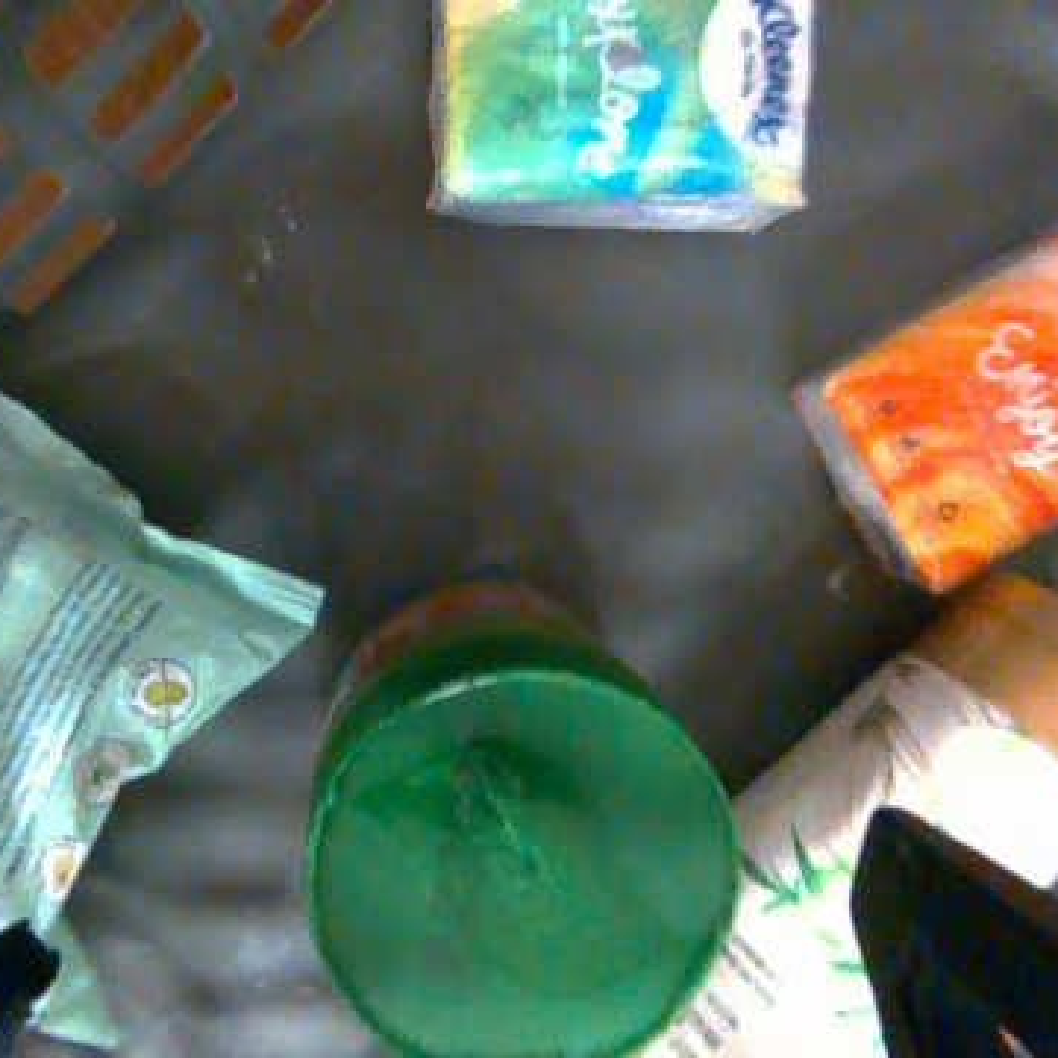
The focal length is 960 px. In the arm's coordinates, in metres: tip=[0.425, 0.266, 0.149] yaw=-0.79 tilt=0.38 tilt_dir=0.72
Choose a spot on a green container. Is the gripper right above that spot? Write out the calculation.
Green container: pixel (521, 824)
Going straight down, the gripper lands at: (417, 735)
Error right in the image ≈ 0.016 m
Error up in the image ≈ -0.014 m
Image right, in the arm's axes = (cos(yaw), sin(yaw)) = (cos(-0.79), sin(-0.79)) = (0.704, -0.710)
Image up, in the arm's axes = (-sin(yaw), cos(yaw)) = (0.710, 0.704)
Move = error right × image right + error up × image up = 0.016 × (0.704, -0.710) + (-0.014) × (0.710, 0.704) = (0.001, -0.021) m
New position = tip + move = (0.425, 0.266) + (0.001, -0.021) = (0.426, 0.245) m
Distance to move = √(0.001² + (-0.021)²) = 0.021 m
Lined up (within 0.02 m)? 0.021 ≥ 0.02, so no
